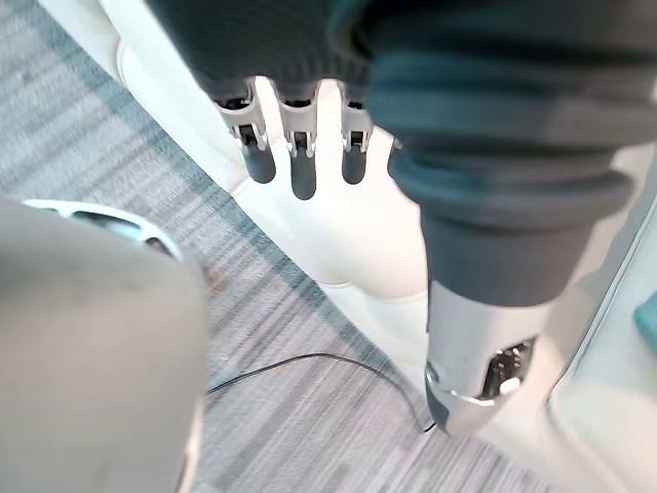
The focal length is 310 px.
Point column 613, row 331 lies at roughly 34 centimeters from the camera.
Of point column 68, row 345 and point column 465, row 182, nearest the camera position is point column 465, row 182.
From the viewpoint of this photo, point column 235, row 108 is 12 centimeters away.
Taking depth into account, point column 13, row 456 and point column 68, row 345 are 4 centimeters apart.
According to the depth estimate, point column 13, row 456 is 10 centimeters from the camera.
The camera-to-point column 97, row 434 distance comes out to 12 centimeters.
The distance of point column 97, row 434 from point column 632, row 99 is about 19 centimeters.
